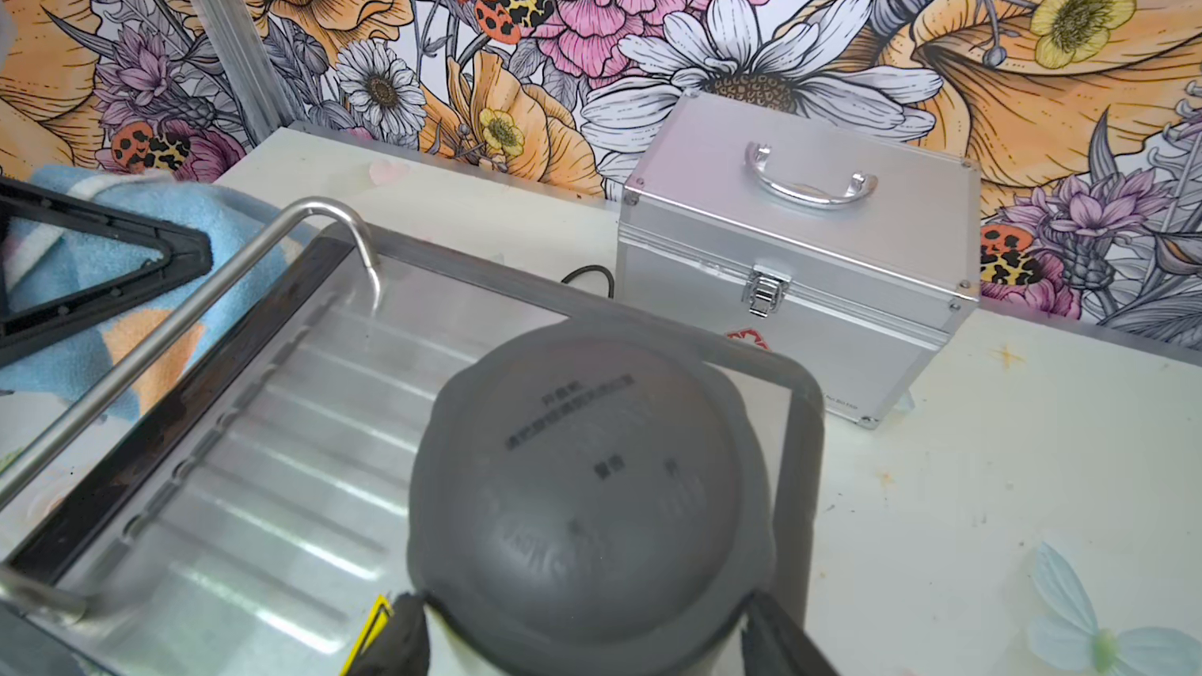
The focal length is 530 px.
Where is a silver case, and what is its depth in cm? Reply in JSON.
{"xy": [872, 266], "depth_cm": 37.3}
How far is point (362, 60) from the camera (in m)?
0.652
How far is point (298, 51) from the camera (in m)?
0.674
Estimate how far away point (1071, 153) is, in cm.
46.9
